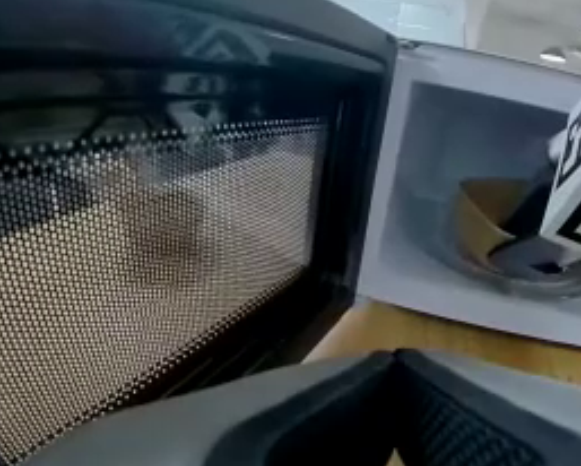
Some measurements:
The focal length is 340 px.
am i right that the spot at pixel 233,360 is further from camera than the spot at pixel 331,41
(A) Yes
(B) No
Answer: A
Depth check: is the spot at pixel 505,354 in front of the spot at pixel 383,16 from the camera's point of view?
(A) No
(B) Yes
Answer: B
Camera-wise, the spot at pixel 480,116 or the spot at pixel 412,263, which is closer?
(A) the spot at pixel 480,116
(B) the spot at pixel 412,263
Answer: A
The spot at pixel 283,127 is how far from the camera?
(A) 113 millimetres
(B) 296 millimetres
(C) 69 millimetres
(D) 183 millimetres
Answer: D
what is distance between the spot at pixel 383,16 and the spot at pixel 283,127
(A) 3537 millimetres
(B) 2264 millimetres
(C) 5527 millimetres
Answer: C
